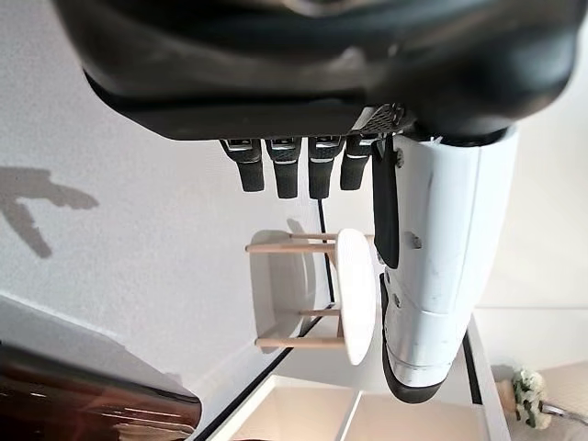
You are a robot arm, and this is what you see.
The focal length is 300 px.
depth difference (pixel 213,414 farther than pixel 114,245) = 22.0 centimeters.
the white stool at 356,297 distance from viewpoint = 96.2 centimeters.
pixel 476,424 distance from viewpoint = 70.7 centimeters.
